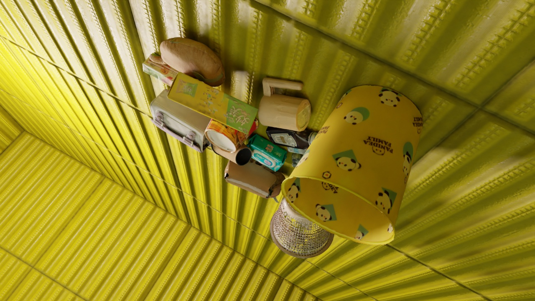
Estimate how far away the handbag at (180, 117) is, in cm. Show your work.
Endpoints: (150, 103), (209, 144)
Actual size ~ 23.0 cm
Size in pixels = sqrt((209 - 150)**2 + (144 - 103)**2) = 72 px
Focal length ~ 380 px
Depth = focal length * actual size / size in pixels = 380 * 23.0 / 72 = 121.4 cm
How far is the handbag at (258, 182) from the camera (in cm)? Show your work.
Endpoints: (225, 167), (280, 189)
Actual size ~ 20.0 cm
Size in pixels = sqrt((280 - 225)**2 + (189 - 167)**2) = 59 px
Depth = focal length * actual size / size in pixels = 380 * 20.0 / 59 = 128.8 cm
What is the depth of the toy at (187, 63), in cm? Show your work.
Endpoints: (159, 45), (224, 72)
Actual size ~ 17.7 cm
Size in pixels = sqrt((224 - 159)**2 + (72 - 45)**2) = 70 px
Depth = focal length * actual size / size in pixels = 380 * 17.7 / 70 = 96.1 cm
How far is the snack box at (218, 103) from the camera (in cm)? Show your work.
Endpoints: (172, 84), (253, 122)
Actual size ~ 22.6 cm
Size in pixels = sqrt((253 - 172)**2 + (122 - 84)**2) = 89 px
Depth = focal length * actual size / size in pixels = 380 * 22.6 / 89 = 96.5 cm
